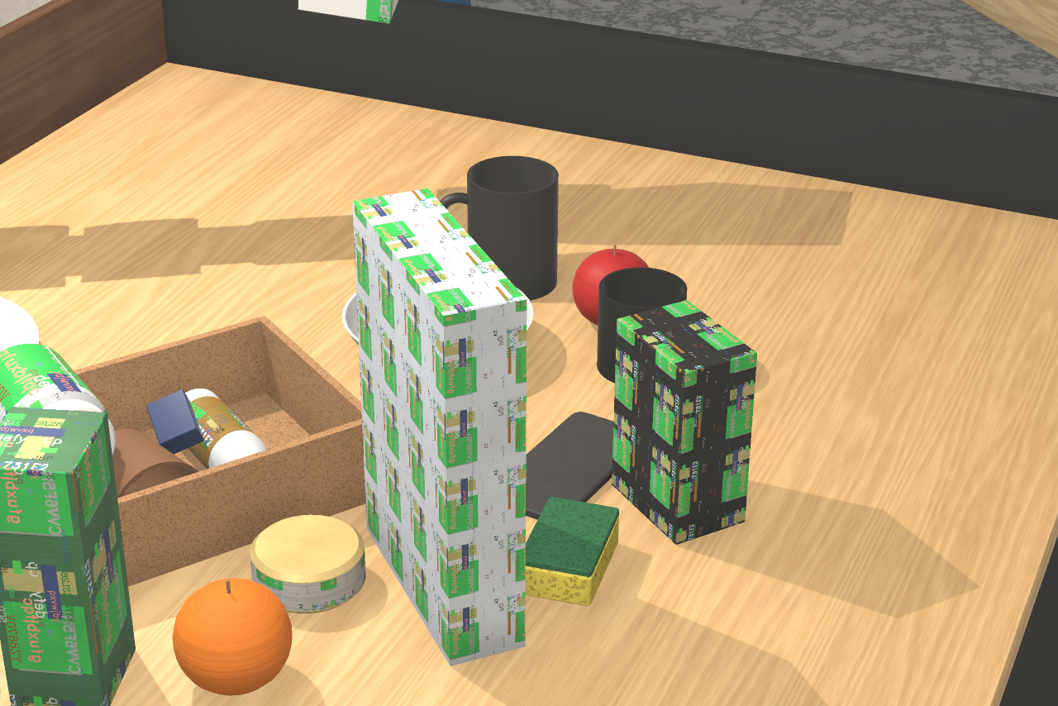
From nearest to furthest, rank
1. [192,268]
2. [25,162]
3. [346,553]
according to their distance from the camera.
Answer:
1. [346,553]
2. [192,268]
3. [25,162]

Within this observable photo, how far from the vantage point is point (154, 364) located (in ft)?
5.322

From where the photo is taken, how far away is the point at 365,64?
7.451 ft

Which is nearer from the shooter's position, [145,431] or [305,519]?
[305,519]

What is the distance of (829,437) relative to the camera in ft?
5.401

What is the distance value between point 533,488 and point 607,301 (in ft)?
0.691

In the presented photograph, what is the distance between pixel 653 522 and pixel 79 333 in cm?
59.6

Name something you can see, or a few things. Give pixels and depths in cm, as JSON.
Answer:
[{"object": "box", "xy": [683, 420], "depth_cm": 145.2}, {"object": "mug", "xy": [515, 218], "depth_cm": 180.9}]

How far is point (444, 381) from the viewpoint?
4.145 ft

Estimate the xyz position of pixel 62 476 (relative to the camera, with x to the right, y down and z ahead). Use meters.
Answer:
(-0.296, 0.078, 1.232)

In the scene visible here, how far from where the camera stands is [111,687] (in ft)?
4.402

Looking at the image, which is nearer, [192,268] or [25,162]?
[192,268]

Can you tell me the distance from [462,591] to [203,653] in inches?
7.14

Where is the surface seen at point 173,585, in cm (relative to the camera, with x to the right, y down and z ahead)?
(-26.7, 17.5, 146.1)

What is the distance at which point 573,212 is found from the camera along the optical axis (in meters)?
2.026

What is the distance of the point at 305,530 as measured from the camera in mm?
1464

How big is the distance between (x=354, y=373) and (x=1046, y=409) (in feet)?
1.992

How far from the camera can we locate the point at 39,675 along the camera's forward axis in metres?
1.317
